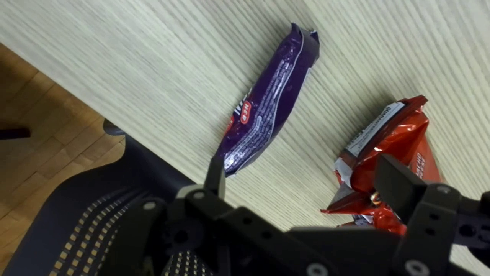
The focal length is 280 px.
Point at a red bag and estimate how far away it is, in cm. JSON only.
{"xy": [398, 142], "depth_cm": 21.0}
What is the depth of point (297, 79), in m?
0.191
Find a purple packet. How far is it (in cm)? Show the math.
Position in the image: (268, 103)
Edge pixels: (250, 90), (288, 115)
Apparent size = sqrt((288 - 250)^2 + (115 - 90)^2) = 45 px
True size: about 3.4 cm
Distance = focal length * true size / apparent size = 280 * 3.4 / 45 = 21.2 cm
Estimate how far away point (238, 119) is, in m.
0.219
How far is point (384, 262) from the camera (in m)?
0.083
